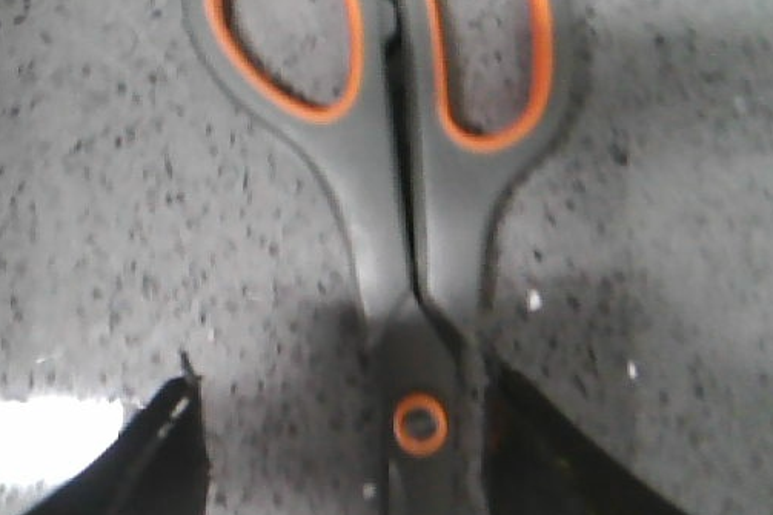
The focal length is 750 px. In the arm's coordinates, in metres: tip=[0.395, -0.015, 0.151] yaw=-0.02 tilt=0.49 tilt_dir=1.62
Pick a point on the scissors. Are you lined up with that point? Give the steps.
Scissors: at (417, 209)
Where the gripper would land: (356, 399)
Gap right in the picture ~ 0.014 m
Gap up in the picture ~ 0.038 m
Picture right, in the arm's axes = (cos(yaw), sin(yaw)) = (cos(-0.02), sin(-0.02)) = (1.000, -0.020)
Picture up, in the arm's axes = (-sin(yaw), cos(yaw)) = (0.020, 1.000)
Move = gap right * picture right + gap up * picture up = 0.014 * (1.000, -0.020) + 0.038 * (0.020, 1.000) = (0.015, 0.038) m
New position = tip + move = (0.395, -0.015) + (0.015, 0.038) = (0.410, 0.023) m
Length of the move = sqrt(0.015**2 + 0.038**2) = 0.041 m
Lined up (within 0.02 m)? 0.041 >= 0.02, so no
